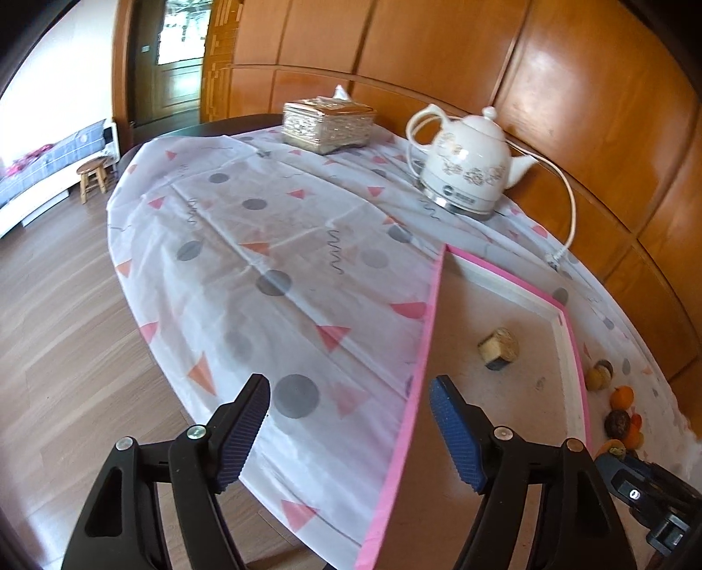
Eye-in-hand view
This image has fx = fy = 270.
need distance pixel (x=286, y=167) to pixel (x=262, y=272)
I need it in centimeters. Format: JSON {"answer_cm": 25.2}
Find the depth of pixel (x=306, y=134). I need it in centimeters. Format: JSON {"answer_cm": 43.5}
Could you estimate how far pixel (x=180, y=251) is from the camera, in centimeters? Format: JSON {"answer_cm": 22.9}
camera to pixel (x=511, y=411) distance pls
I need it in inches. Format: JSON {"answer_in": 7.4}
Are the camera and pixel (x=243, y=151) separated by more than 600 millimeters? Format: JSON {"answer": false}
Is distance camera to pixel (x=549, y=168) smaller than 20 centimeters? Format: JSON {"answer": false}
